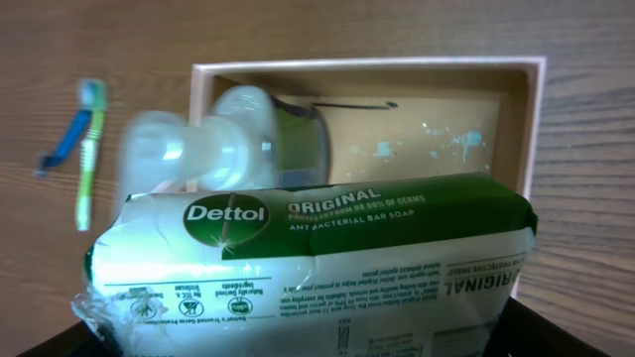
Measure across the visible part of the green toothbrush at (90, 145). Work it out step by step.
Actual size ≈ 18.4 cm
Edge pixels: (88, 228), (93, 80)
Size in pixels = √((93 − 88)² + (228 − 80)²) = 148 px
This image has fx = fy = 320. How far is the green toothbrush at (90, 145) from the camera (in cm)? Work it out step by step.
Depth = focal length × actual size / size in pixels = 320 × 18.4 / 148 = 39.8 cm
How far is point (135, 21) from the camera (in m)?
0.359
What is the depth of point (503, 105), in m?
0.228
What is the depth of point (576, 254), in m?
0.218
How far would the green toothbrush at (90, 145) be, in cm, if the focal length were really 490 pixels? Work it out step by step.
Depth = focal length × actual size / size in pixels = 490 × 18.4 / 148 = 60.9 cm
